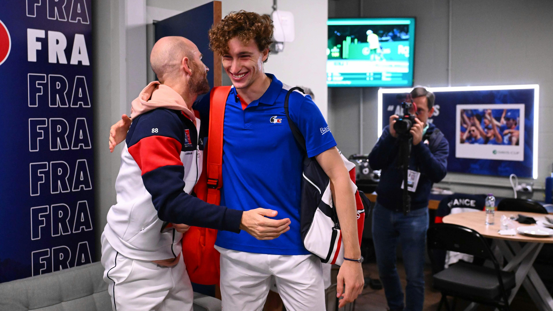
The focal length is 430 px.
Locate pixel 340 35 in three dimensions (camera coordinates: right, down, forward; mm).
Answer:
(816, -1526, 5480)

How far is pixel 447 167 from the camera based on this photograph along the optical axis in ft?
16.9

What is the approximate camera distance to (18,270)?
2.34 metres

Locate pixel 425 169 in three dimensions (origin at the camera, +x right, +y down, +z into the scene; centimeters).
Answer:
(106, 10, 306)

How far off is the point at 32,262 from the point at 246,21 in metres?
1.85

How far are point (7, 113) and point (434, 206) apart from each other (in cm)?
382

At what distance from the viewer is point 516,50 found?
465 centimetres

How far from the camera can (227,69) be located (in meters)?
1.58

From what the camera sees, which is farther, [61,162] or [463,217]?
[463,217]

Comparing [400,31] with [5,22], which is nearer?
[5,22]

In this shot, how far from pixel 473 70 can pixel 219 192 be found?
13.9 ft

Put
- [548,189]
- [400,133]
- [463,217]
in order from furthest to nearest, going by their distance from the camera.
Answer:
[548,189]
[463,217]
[400,133]

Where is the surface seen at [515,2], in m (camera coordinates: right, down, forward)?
(2.56, -1.64, 4.62)

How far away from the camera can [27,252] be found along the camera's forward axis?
7.75ft

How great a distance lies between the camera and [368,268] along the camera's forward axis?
15.8 ft

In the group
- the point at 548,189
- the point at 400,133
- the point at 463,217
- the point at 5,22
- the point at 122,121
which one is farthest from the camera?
the point at 548,189

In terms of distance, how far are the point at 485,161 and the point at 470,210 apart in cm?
108

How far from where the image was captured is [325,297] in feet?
7.60

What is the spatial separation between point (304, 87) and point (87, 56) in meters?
1.60

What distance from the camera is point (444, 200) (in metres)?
4.14

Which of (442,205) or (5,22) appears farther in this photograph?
(442,205)

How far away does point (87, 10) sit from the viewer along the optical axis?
2533 mm

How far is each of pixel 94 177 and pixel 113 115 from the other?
414 millimetres
